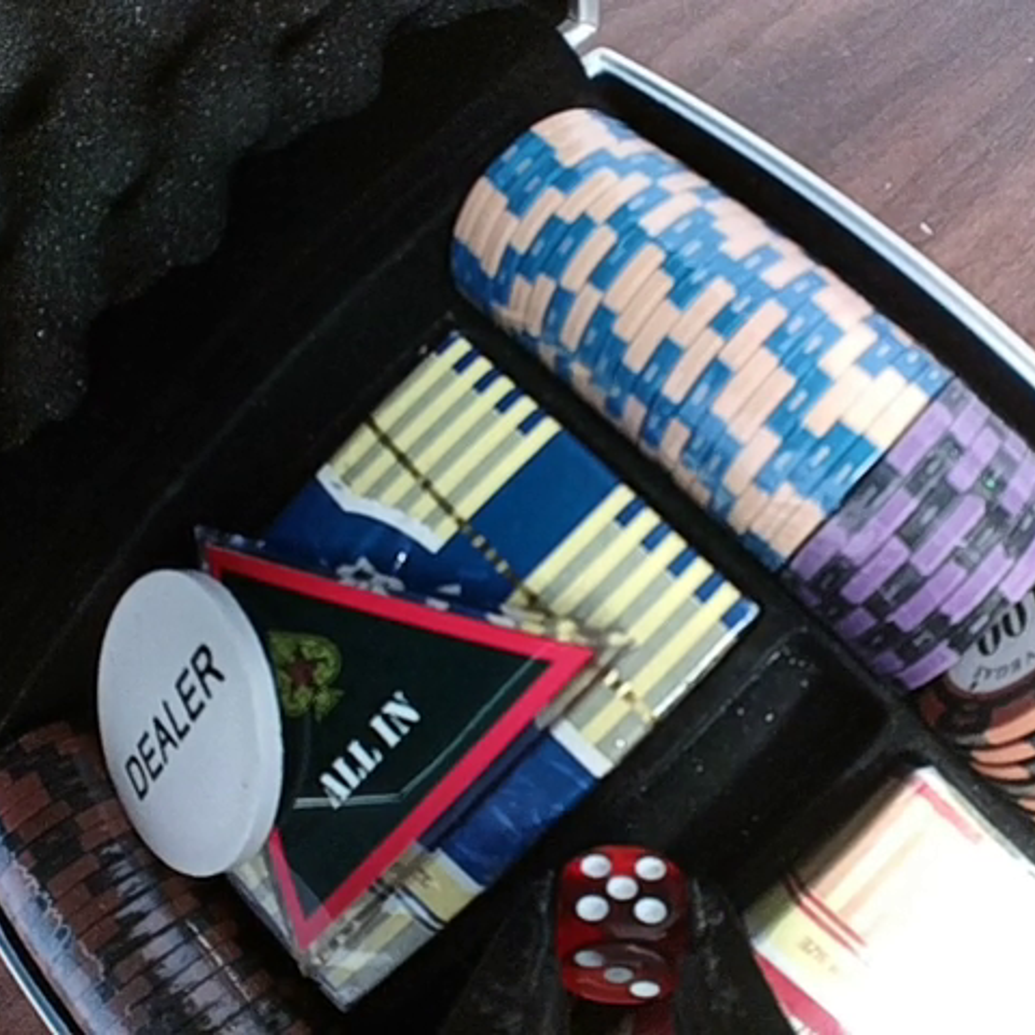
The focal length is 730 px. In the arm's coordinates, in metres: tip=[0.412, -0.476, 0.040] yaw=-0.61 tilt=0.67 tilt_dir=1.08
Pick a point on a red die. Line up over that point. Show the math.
Red die: at (624, 895)
Where the gripper would land: (619, 914)
Error right in the picture ~ 0.002 m
Error up in the picture ~ 0.005 m
Picture right, in the arm's axes = (cos(yaw), sin(yaw)) = (cos(-0.61), sin(-0.61)) = (0.820, -0.573)
Picture up, in the arm's axes = (-sin(yaw), cos(yaw)) = (0.573, 0.820)
Move = error right * picture right + error up * picture up = 0.002 * (0.820, -0.573) + 0.005 * (0.573, 0.820) = (0.005, 0.003) m
Target = tip + move = (0.412, -0.476) + (0.005, 0.003) = (0.417, -0.473) m
Length of the move = sqrt(0.005**2 + 0.003**2) = 0.006 m
Lined up before moving (within 0.02 m)? 0.006 < 0.02, so yes
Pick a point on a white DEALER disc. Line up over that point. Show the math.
White DEALER disc: at (188, 695)
Where the gripper would land: (619, 914)
Error right in the picture ~ -0.062 m
Error up in the picture ~ 0.029 m
Picture right, in the arm's axes = (cos(yaw), sin(yaw)) = (cos(-0.61), sin(-0.61)) = (0.820, -0.573)
Picture up, in the arm's axes = (-sin(yaw), cos(yaw)) = (0.573, 0.820)
Move = error right * picture right + error up * picture up = -0.062 * (0.820, -0.573) + 0.029 * (0.573, 0.820) = (-0.034, 0.059) m
Target = tip + move = (0.412, -0.476) + (-0.034, 0.059) = (0.378, -0.417) m
Length of the move = sqrt((-0.034)**2 + 0.059**2) = 0.068 m
Lined up before moving (within 0.02 m)? 0.068 >= 0.02, so no
